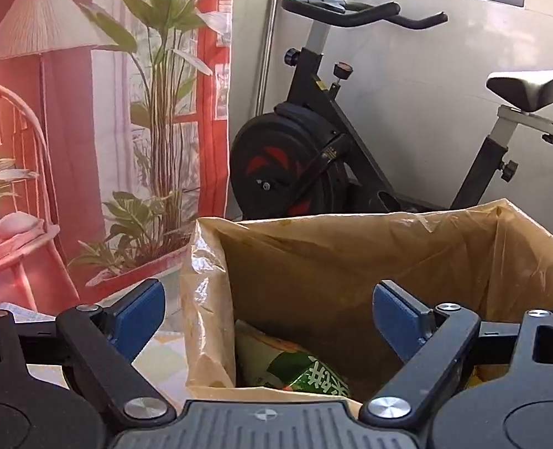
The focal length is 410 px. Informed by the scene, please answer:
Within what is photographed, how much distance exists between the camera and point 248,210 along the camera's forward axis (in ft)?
4.50

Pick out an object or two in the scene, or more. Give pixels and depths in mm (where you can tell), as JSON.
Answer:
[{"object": "exercise bike", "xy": [363, 147], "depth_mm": 1082}, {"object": "green snack bag", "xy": [302, 373]}, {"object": "tan plastic bag", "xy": [385, 257], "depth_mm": 333}]

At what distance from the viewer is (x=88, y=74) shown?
0.67m

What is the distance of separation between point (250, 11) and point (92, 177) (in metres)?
0.82

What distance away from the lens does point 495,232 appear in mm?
332

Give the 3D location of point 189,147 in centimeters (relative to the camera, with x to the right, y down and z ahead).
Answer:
(-19.9, -17.5, 93.4)

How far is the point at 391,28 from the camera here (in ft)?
3.69

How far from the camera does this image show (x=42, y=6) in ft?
1.77

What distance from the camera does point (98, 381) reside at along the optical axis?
6.8cm

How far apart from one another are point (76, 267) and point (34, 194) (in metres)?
0.20

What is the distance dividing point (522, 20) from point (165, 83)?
0.95 m

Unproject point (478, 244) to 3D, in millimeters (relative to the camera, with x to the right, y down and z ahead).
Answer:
(177, 21, 336)

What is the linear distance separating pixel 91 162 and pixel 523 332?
2.627 ft

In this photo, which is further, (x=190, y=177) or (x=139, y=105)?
(x=190, y=177)

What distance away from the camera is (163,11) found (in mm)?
734

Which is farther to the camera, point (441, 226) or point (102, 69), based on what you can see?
point (102, 69)

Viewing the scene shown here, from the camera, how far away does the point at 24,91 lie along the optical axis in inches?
22.86
